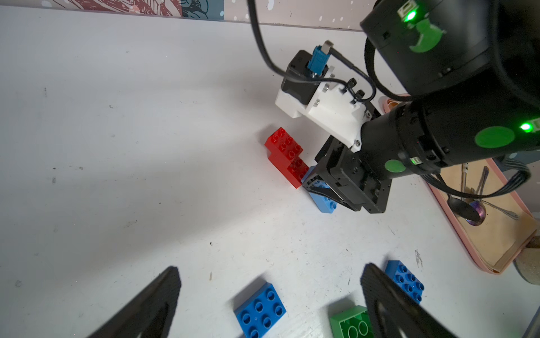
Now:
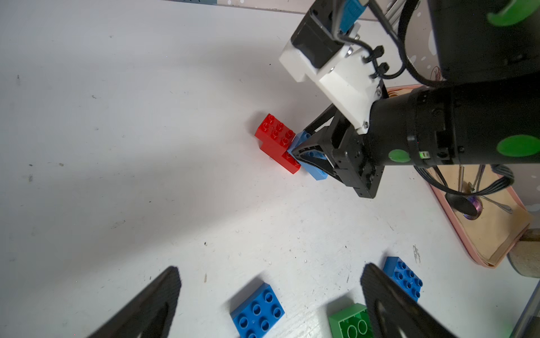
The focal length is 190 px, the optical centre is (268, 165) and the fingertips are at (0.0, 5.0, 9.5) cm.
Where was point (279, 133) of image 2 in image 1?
[287, 146]
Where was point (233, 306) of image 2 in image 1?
[236, 303]
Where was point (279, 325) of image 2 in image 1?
[281, 324]
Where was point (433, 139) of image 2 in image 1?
[417, 143]
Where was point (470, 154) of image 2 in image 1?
[457, 153]
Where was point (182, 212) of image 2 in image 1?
[190, 214]
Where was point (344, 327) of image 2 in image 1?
[345, 328]
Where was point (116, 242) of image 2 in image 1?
[128, 241]
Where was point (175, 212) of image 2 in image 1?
[183, 213]
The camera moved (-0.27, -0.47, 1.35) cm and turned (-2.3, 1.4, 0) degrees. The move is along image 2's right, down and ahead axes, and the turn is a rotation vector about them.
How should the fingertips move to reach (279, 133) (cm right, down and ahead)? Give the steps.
Match in image 1: (287, 146)
Lens distortion: small
Without the rotation = (287, 146) rotated by (2.3, -1.4, 0) degrees = (282, 138)
Disparity in y = 138 − 133 = 5 px, too small to triangulate
Depth ≈ 26.4 cm
Right of the camera ≈ 1.6 cm
Down from the camera ≈ -4.1 cm
From the fingertips = (right, down, depth) − fingertips = (1.6, -4.1, 26.4) − (0.0, 5.0, 9.5) = (1.6, -9.1, 16.9) cm
Between the fingers? no
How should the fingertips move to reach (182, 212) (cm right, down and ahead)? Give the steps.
Match in image 1: (190, 214)
Lens distortion: small
Without the rotation = (190, 214) rotated by (2.3, -1.4, 0) degrees = (185, 206)
Disparity in y = 206 − 212 = -6 px, too small to triangulate
Depth ≈ 22.4 cm
Right of the camera ≈ -10.1 cm
Down from the camera ≈ 5.2 cm
From the fingertips = (right, down, depth) − fingertips = (-10.1, 5.2, 22.4) − (0.0, 5.0, 9.5) = (-10.1, 0.2, 12.9) cm
Between the fingers? no
